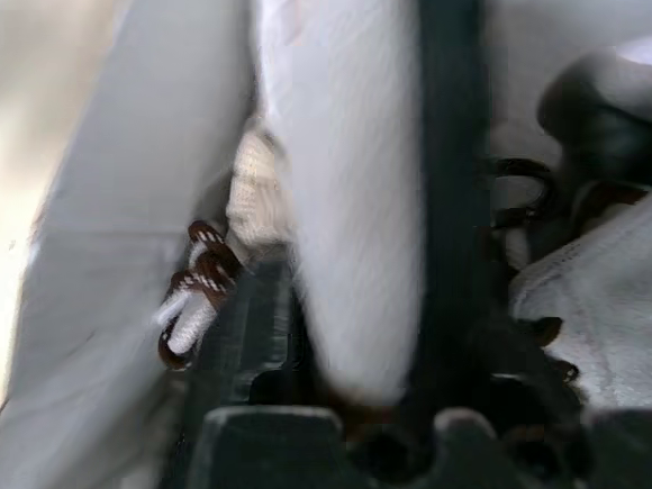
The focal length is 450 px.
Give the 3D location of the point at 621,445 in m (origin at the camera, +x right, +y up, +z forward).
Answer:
(0.035, -0.024, 0.053)

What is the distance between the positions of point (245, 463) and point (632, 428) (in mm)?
47

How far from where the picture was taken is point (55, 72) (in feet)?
0.556

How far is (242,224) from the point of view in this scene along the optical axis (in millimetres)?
105

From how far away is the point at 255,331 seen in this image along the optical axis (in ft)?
0.205

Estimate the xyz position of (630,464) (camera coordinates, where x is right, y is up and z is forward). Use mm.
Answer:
(35, -25, 50)

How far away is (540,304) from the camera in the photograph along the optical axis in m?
0.100

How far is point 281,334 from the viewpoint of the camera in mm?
62

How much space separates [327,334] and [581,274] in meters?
0.066

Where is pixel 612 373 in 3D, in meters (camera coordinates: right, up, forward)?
(0.059, -0.027, 0.092)

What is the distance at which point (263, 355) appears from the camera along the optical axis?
0.059 metres

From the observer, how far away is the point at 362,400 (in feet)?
0.199

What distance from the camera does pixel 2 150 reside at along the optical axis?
17.7cm

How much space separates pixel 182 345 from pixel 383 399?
6.6 centimetres

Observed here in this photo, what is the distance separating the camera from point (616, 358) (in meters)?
0.091
